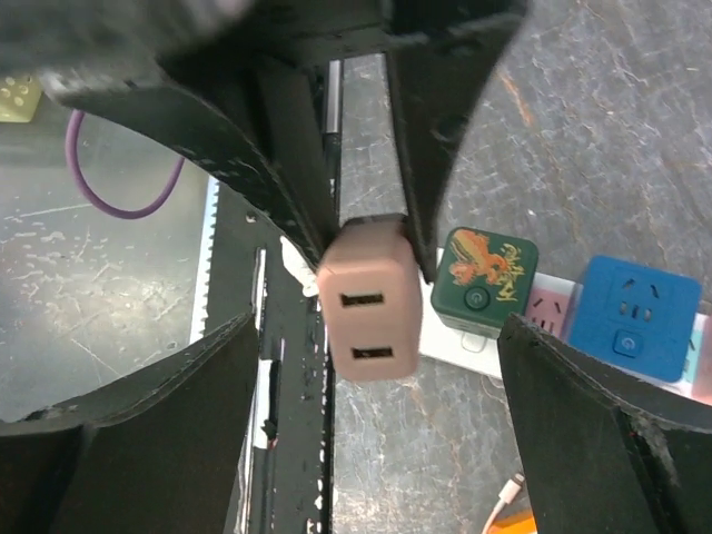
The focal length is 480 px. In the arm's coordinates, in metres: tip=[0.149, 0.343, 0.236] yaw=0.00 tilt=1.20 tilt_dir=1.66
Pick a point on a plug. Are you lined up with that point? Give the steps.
Plug: at (367, 272)
Spot straight below the gripper: (378, 322)
Offset right in the image ≈ 0.001 m
Offset up in the image ≈ 0.010 m
Image right, in the arm's axes = (cos(yaw), sin(yaw)) = (cos(0.00), sin(0.00)) = (1.000, 0.000)
Image up, in the arm's axes = (-sin(yaw), cos(yaw)) = (0.000, 1.000)
Move = offset right × image right + offset up × image up = 0.001 × (1.000, 0.000) + 0.010 × (0.000, 1.000) = (0.001, 0.010) m
Goal = tip + move = (0.149, 0.343) + (0.001, 0.010) = (0.150, 0.353) m
Distance to move = √(0.001² + 0.010²) = 0.010 m
Lined up (within 0.02 m)? 0.010 < 0.02, so yes
